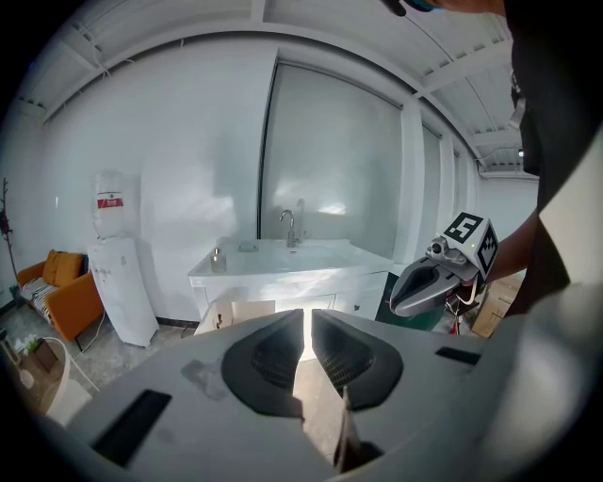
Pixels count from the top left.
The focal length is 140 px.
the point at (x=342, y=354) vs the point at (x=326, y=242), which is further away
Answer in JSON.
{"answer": "point at (x=326, y=242)"}
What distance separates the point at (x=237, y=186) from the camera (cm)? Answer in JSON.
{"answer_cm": 86.7}
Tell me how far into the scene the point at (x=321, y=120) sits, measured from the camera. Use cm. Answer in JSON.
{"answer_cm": 104.8}
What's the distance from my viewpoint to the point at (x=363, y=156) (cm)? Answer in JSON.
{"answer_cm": 122.0}
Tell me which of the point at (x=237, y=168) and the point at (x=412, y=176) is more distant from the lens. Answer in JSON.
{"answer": "point at (x=412, y=176)"}
